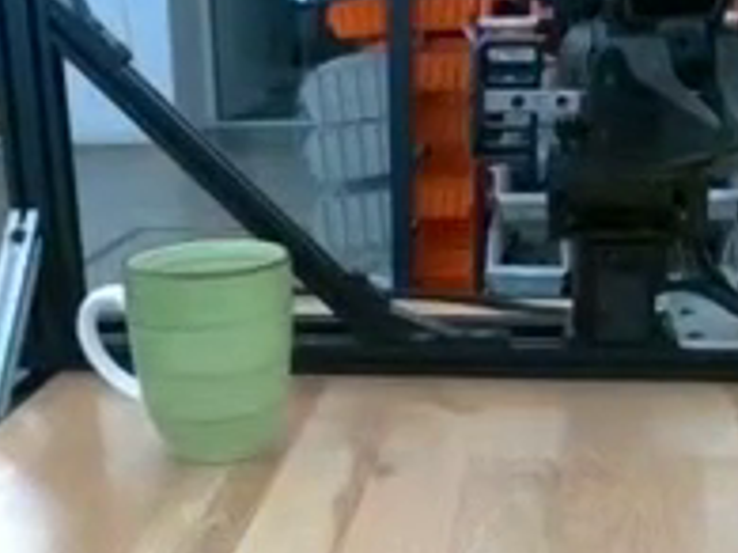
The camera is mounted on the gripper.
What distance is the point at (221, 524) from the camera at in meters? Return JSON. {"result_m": 0.555}
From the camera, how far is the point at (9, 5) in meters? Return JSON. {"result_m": 0.724}
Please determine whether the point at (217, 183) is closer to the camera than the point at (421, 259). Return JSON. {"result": true}
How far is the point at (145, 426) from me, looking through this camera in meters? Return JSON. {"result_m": 0.687}
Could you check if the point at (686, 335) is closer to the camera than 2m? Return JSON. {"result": true}
